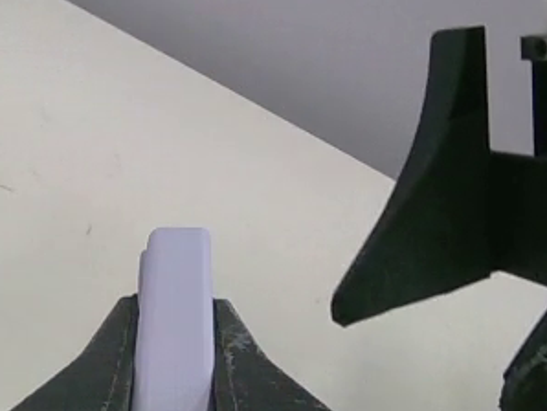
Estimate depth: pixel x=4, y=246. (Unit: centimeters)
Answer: 45.1 cm
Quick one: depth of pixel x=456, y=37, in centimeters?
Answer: 28.8 cm
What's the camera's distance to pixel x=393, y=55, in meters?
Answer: 0.725 m
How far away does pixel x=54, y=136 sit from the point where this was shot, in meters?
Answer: 0.560 m
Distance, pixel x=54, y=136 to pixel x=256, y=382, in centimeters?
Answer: 49.9 cm
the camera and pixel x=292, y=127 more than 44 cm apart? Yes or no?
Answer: Yes
